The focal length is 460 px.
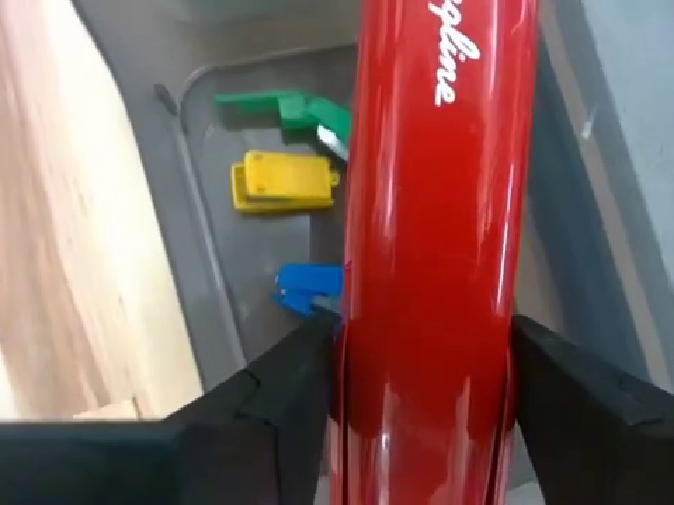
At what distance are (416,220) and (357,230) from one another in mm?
11

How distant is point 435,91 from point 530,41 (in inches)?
0.81

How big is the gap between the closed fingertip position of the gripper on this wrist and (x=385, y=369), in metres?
0.03

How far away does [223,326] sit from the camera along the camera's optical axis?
0.19 m

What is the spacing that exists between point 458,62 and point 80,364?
0.17 meters

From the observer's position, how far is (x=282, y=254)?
192 millimetres

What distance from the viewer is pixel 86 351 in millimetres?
182

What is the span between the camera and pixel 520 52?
0.08 m

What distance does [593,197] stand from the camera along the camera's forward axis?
0.671 ft

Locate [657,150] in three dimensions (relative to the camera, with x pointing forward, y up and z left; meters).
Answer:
(0.216, 0.051, -0.162)

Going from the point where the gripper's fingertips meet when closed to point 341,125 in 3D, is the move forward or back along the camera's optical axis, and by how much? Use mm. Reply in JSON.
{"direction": "forward", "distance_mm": 73}

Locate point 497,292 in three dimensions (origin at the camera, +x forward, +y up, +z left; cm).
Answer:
(8.0, -0.7, -2.9)

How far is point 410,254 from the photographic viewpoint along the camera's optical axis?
0.08 meters

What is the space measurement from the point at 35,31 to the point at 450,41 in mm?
189

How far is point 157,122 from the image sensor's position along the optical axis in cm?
19.4

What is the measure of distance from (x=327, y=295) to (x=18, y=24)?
164mm

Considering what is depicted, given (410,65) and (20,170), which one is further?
(20,170)

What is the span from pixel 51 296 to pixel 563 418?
0.18 meters

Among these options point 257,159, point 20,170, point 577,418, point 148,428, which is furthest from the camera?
point 20,170

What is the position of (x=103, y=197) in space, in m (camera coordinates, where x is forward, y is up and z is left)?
(0.189, 0.022, 0.092)

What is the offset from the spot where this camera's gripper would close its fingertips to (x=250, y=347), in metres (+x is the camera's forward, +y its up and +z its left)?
(0.080, -0.019, 0.055)

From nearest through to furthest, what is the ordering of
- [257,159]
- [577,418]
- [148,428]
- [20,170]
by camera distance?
[148,428], [577,418], [257,159], [20,170]

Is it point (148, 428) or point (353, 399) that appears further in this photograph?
point (353, 399)

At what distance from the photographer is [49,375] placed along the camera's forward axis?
0.18 meters

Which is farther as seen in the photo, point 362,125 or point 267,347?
point 267,347

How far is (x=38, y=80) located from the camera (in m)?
0.19

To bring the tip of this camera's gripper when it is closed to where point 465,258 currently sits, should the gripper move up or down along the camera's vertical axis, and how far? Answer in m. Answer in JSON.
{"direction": "up", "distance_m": 0.018}
